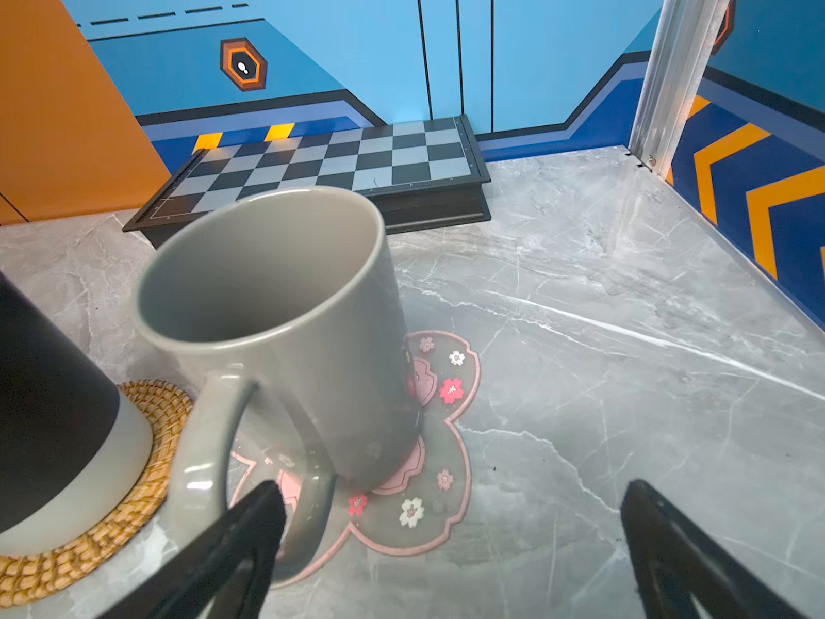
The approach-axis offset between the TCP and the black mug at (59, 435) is 45 millimetres.
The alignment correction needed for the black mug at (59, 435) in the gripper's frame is 160 millimetres left and 24 millimetres down.
